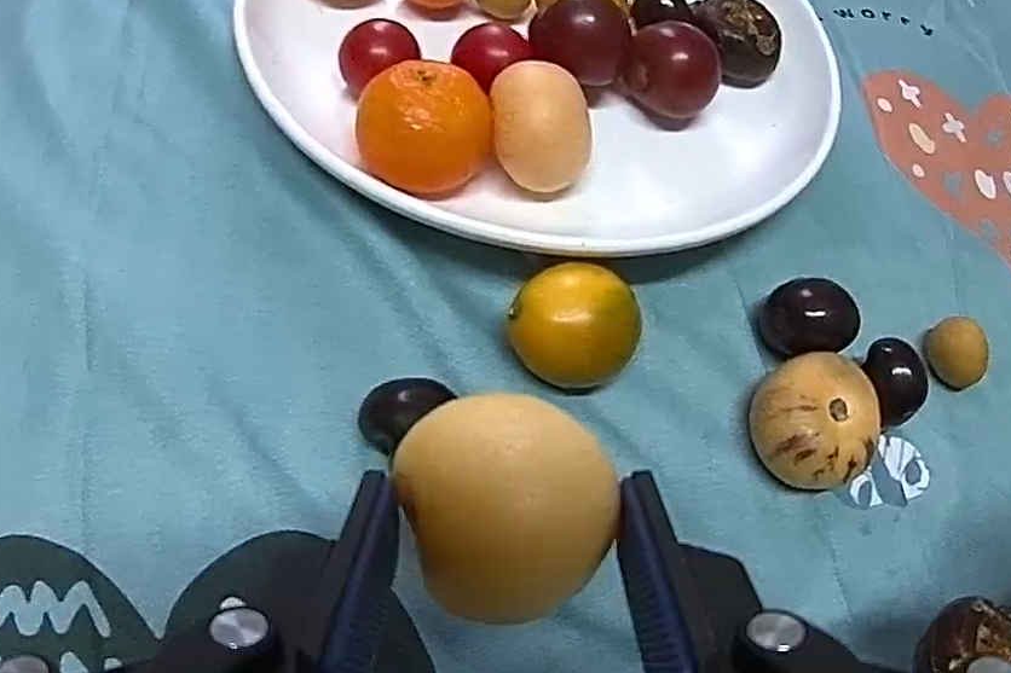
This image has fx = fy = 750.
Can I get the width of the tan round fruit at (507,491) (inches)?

1.3 inches

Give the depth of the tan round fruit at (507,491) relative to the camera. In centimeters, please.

10.8 centimeters

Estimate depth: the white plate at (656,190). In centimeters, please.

27.5 centimeters

